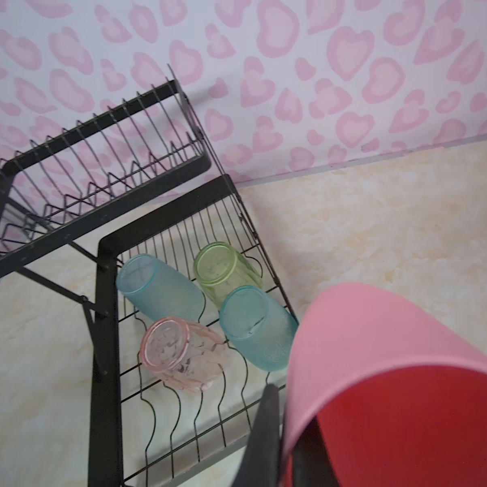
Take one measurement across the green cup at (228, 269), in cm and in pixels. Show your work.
True span ≈ 7.0 cm
Opposite edges: (201, 288), (245, 258)
Span in the image = √((245 - 201)² + (288 - 258)²) = 53 px
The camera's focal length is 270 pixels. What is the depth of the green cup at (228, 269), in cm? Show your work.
Depth = focal length · true span / span in the image = 270 · 7.0 / 53 = 35.7 cm
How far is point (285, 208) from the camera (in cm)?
54.7
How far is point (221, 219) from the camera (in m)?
0.56
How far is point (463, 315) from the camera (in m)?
0.37
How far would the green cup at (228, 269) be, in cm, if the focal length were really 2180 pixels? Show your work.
Depth = focal length · true span / span in the image = 2180 · 7.0 / 53 = 287.9 cm
